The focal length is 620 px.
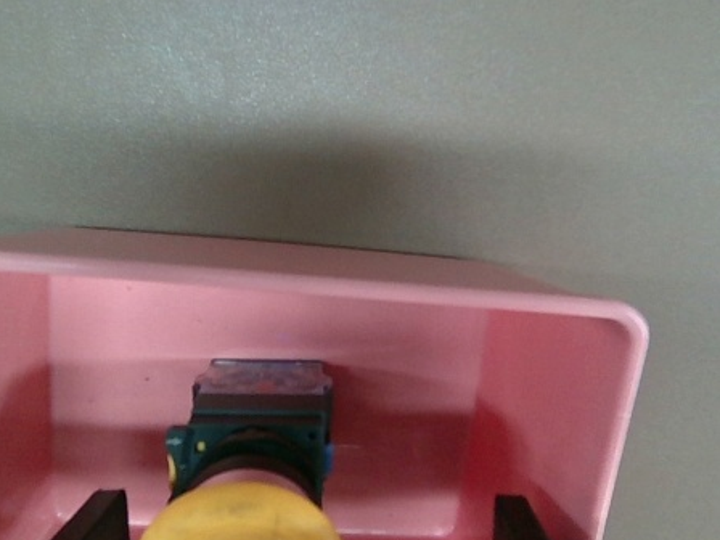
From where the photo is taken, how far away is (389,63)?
0.170m

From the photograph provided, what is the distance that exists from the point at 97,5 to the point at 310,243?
83 millimetres

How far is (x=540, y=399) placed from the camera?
0.154 metres

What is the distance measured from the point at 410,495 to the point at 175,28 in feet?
0.508

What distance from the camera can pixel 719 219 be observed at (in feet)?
0.623

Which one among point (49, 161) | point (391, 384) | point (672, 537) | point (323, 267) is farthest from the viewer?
point (672, 537)

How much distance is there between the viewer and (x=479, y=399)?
191mm

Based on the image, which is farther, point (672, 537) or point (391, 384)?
point (672, 537)

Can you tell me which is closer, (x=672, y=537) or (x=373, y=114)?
(x=373, y=114)

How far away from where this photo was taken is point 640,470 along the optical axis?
20.7 centimetres

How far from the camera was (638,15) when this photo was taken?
0.174 m

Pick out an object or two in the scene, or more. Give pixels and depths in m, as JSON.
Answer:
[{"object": "pink tray", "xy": [545, 378], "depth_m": 0.153}]

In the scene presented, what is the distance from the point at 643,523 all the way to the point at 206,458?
16.0cm

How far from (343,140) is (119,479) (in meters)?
0.122

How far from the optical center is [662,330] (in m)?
0.196

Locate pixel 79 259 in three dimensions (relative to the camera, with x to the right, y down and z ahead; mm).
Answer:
(-49, -2, 109)

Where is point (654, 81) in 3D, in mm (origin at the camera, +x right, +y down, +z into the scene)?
(84, -54, 178)

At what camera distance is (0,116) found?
163 millimetres
